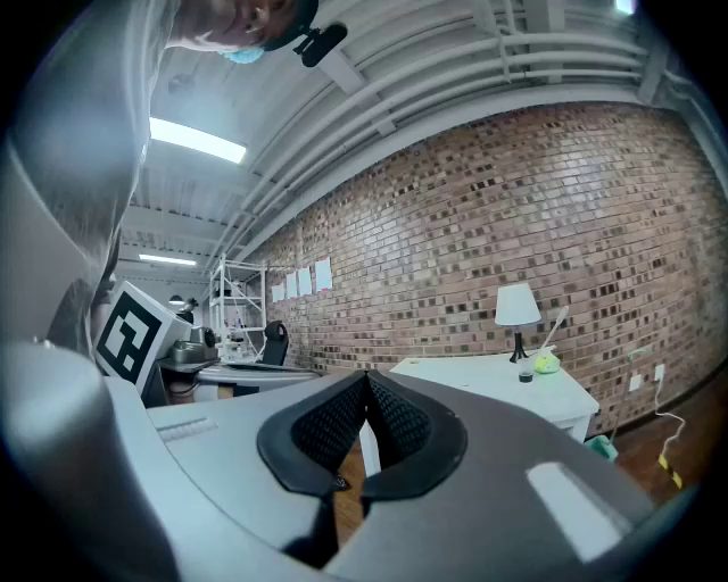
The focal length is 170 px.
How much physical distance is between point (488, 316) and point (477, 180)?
2.833ft

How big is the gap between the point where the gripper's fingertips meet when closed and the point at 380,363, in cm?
120.6

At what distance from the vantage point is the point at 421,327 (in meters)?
1.052

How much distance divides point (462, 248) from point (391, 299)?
22.37 inches

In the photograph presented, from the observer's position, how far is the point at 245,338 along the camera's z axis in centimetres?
223.0

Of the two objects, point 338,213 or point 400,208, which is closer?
point 400,208

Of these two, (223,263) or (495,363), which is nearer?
(495,363)

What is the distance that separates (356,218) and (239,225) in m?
2.427

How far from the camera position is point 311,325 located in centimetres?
165.0

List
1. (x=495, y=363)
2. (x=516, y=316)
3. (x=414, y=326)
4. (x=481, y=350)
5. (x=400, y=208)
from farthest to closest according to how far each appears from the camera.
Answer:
(x=400, y=208) > (x=414, y=326) > (x=481, y=350) > (x=495, y=363) > (x=516, y=316)

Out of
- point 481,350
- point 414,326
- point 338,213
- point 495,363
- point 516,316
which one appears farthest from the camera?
point 338,213

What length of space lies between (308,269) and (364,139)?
4.678 ft

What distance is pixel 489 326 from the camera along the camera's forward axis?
824 mm

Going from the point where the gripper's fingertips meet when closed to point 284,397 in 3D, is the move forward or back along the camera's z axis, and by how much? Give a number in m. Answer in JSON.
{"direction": "back", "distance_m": 0.037}

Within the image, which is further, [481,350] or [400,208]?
[400,208]

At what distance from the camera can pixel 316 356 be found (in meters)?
1.580

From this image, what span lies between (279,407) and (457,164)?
1.450 meters

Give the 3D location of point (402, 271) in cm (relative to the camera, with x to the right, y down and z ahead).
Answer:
(25.5, -10.7, 115.7)

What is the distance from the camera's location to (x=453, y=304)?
953 millimetres

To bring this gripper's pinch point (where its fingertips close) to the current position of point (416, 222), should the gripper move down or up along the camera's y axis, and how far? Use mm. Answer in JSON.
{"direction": "up", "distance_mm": 500}

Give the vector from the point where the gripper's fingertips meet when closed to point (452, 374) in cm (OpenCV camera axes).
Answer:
(40.4, 34.8, 57.5)

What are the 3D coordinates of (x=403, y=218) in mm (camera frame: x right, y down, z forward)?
(277, -492, 1175)

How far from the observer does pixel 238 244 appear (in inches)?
116.29

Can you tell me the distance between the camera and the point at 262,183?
155.8 centimetres

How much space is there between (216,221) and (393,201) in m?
3.275

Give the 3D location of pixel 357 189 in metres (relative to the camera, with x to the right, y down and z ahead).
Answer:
(-0.066, -0.893, 1.443)

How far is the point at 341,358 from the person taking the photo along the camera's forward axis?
140.0 cm
